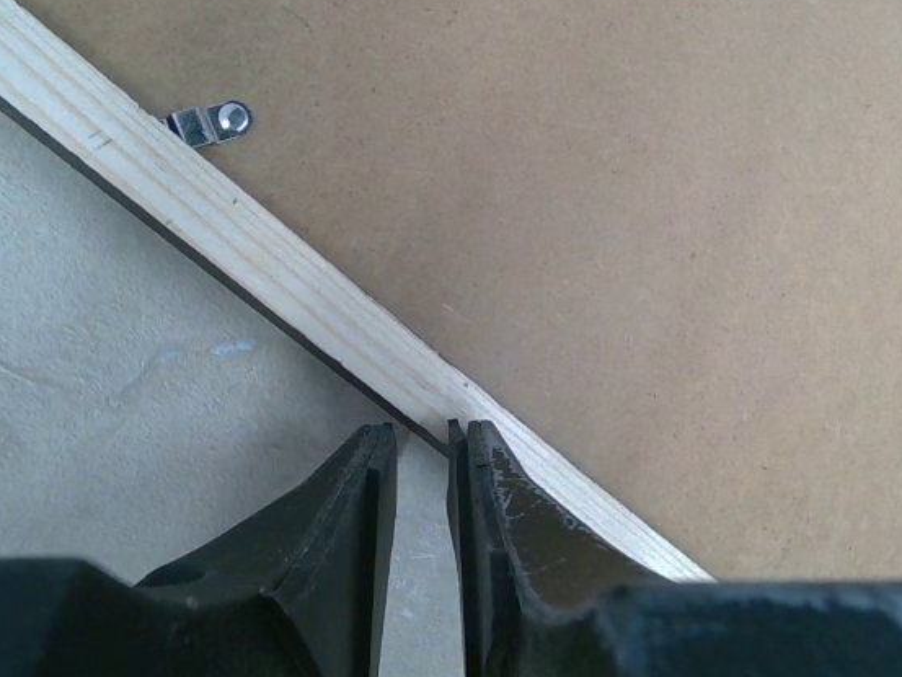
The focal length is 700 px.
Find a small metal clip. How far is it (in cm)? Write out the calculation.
Location: (221, 123)
Edges: (174, 131), (251, 116)
Size in the image = sqrt((251 - 174)**2 + (131 - 116)**2) = 78 px
Physical size ~ 1.6 cm
Depth = focal length * physical size / size in the image = 700 * 1.6 / 78 = 14.4 cm
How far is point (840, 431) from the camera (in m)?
0.209
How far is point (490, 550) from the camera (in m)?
0.082
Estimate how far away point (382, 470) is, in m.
0.123
